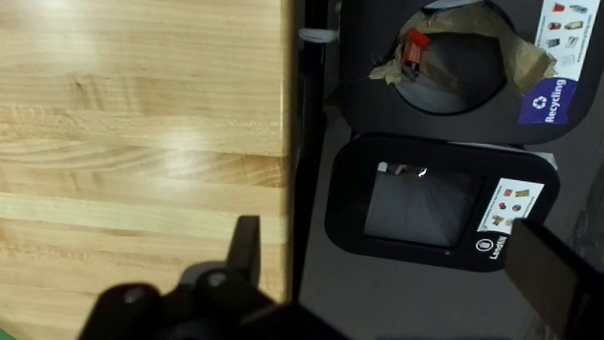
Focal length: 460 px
The estimated depth of the spot at 225,175 from the camera is 0.334 m.
The estimated depth of the landfill bin at 420,252 from the camera is 0.936 m.
The estimated depth of the spot at 108,143 from the camera is 0.332 m.
The estimated depth of the recycling bin at 364,102 from the camera is 0.784 m.
